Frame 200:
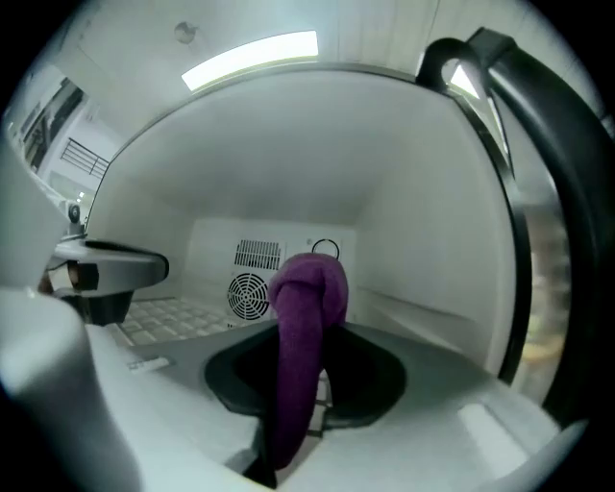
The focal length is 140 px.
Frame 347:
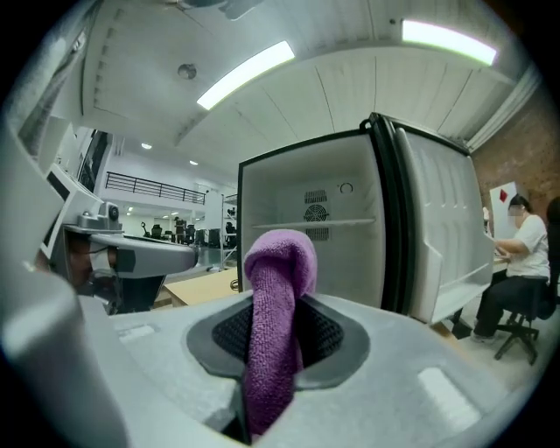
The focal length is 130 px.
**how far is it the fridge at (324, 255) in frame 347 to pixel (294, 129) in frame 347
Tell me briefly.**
Somewhere around 248.9 centimeters.

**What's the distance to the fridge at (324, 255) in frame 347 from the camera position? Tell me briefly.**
About 47.6 centimeters.

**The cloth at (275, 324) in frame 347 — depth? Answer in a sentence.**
It's 6.3 centimeters away.

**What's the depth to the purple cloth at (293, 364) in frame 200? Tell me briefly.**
6.9 centimeters, roughly.

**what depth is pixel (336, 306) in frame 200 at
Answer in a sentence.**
It's roughly 8.1 centimeters from the lens.

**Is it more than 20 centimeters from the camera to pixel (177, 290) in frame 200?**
Yes

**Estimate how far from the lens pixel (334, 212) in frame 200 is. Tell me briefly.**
Depth: 20.2 centimeters.

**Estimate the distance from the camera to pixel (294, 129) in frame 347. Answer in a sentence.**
It's 212.7 centimeters away.

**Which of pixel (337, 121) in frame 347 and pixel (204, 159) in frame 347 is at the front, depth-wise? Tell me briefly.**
Pixel (337, 121) in frame 347, it seems.

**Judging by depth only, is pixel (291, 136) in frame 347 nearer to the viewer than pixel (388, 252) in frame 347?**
No

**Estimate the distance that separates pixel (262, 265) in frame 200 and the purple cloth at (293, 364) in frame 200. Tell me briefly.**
Roughly 18.9 centimeters in a straight line.

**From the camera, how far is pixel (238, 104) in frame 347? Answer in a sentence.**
It's roughly 149.7 centimeters from the lens.

